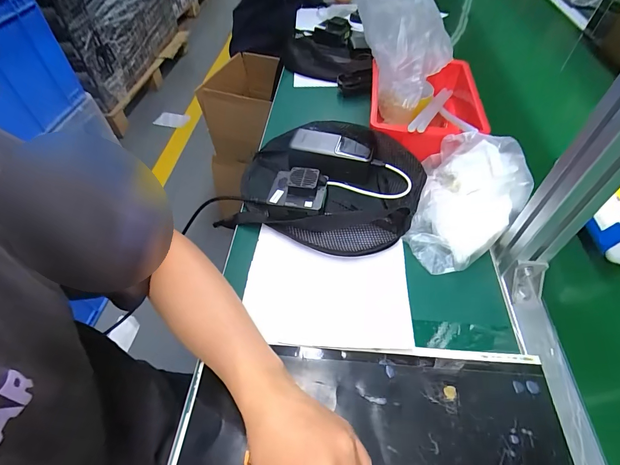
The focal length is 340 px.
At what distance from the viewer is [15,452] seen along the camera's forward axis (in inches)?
8.76

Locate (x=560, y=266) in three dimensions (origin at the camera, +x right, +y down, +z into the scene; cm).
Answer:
(34.0, 4.6, 45.7)

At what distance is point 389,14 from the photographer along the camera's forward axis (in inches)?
22.83

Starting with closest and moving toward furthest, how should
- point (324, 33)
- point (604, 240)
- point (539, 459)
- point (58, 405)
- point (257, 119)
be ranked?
point (58, 405)
point (539, 459)
point (604, 240)
point (324, 33)
point (257, 119)

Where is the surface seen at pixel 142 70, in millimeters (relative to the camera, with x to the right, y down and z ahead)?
(-1064, -1030, 2170)

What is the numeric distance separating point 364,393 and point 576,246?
1.093 feet

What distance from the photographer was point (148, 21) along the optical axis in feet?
6.96

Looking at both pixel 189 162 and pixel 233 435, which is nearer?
pixel 233 435

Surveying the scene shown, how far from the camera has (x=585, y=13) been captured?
3.439 feet

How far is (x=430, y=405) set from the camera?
0.33 metres

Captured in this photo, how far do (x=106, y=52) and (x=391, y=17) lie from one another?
1.78m

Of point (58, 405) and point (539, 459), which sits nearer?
point (58, 405)

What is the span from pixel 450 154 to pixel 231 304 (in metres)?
0.36

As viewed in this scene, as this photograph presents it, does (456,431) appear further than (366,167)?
No

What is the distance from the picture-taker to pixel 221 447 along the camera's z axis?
1.044 ft

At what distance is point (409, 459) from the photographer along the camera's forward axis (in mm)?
309

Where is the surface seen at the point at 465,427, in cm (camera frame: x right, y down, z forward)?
(14.8, 18.6, 32.3)

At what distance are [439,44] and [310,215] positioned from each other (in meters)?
0.47

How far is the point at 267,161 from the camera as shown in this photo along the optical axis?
0.56 metres

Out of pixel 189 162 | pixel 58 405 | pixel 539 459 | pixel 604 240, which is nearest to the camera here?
pixel 58 405

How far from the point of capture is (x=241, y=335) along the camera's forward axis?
333mm

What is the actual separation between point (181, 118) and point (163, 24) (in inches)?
36.40

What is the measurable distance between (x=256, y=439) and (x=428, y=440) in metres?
0.16
